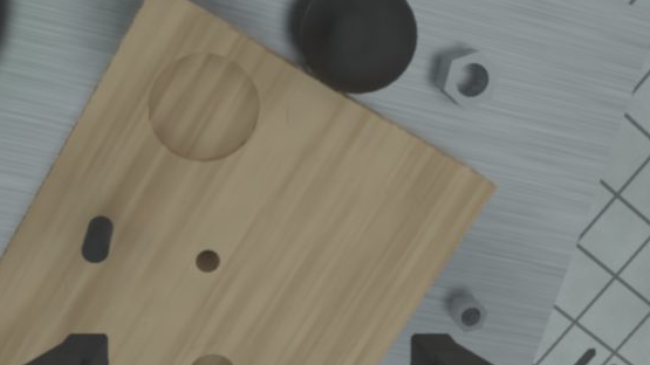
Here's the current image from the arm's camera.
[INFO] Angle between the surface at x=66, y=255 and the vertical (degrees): 90
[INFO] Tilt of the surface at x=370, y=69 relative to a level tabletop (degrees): 27
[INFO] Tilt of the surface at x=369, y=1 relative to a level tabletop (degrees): 40
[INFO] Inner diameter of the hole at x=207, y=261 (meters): 0.009
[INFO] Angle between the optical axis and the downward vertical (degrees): 21
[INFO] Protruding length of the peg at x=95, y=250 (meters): 0.021
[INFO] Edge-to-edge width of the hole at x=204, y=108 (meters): 0.038
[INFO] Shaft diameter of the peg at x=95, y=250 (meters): 0.009
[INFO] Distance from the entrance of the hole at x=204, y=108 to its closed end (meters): 0.005
